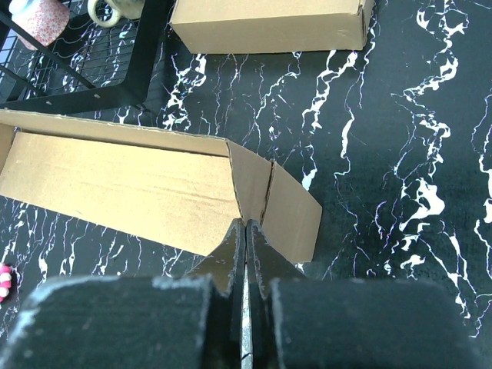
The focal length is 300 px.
Measured at the fingertips, my distance to the box at pixel (211,26) is 13.7 inches.
